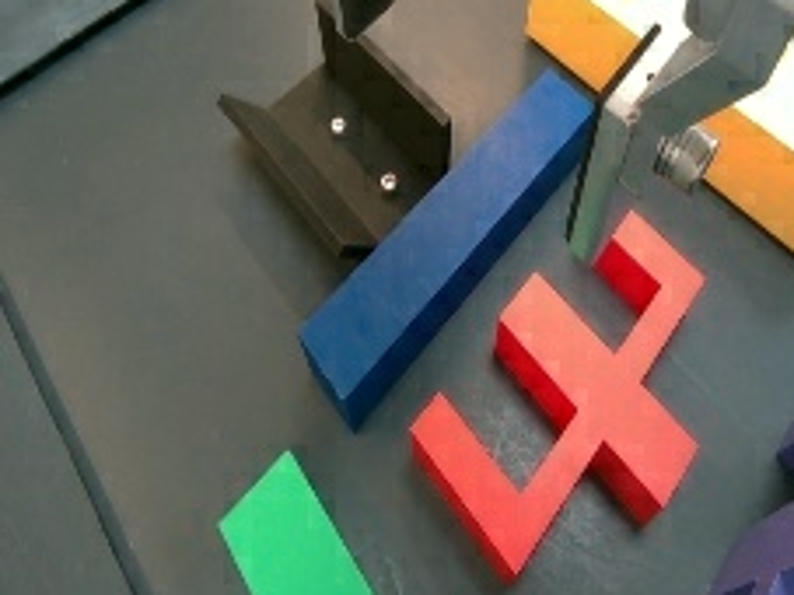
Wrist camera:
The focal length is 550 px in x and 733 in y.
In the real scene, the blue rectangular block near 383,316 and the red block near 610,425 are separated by 11.7 cm, point to point.
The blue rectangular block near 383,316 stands 3.7 cm high.
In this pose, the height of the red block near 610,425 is 3.0 cm.
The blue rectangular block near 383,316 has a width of 5.0 cm.
